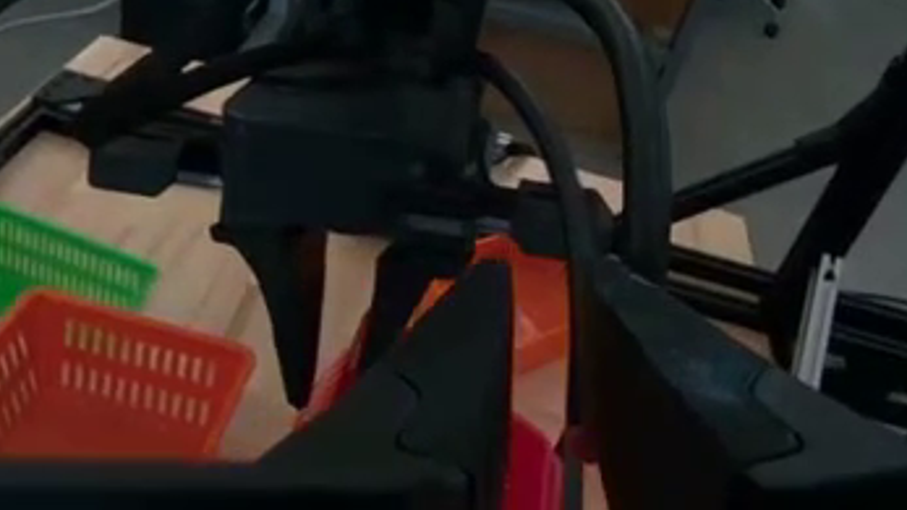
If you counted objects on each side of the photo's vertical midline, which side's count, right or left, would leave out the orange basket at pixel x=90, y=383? right
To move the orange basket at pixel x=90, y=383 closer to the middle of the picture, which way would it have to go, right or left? right
